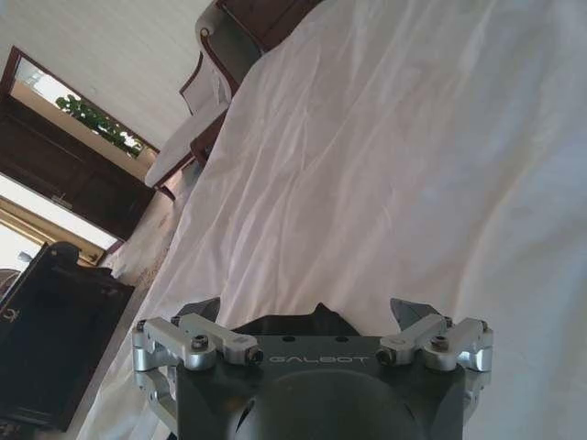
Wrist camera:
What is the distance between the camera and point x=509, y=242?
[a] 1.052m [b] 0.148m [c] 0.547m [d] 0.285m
[d] 0.285m
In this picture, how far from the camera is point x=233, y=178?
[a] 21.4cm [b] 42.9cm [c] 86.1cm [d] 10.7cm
[c] 86.1cm
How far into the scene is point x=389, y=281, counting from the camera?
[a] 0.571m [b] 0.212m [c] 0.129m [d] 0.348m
[d] 0.348m
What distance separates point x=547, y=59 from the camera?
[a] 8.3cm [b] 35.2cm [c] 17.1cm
[b] 35.2cm
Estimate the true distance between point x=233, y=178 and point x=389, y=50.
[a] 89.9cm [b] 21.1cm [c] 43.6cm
[c] 43.6cm
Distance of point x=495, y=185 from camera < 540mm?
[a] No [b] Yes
[b] Yes
